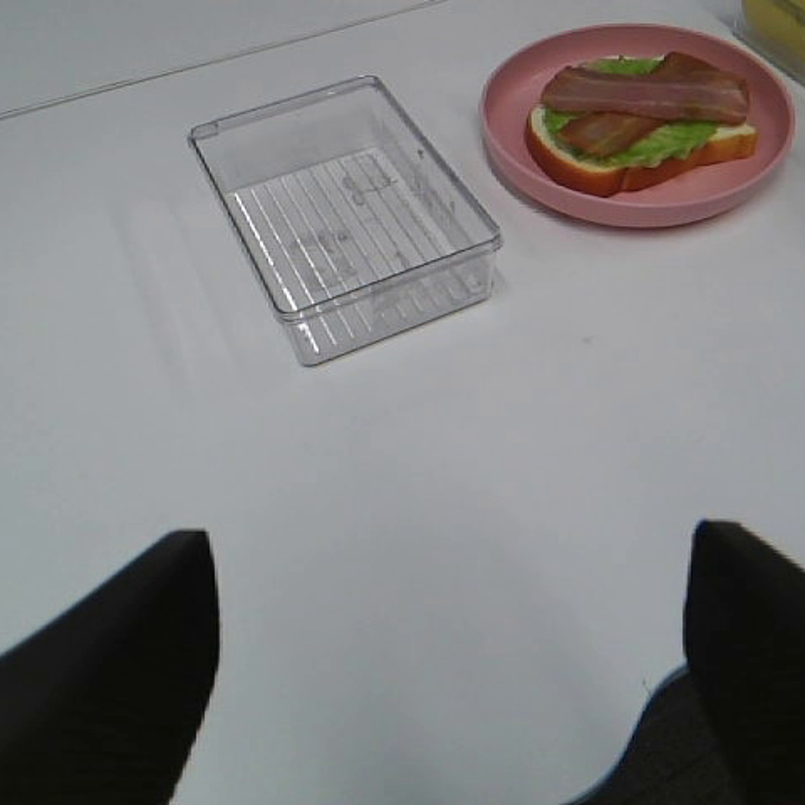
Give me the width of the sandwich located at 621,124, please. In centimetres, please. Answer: About 15.0 cm.
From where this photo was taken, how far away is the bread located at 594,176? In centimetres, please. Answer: About 53.5 cm.
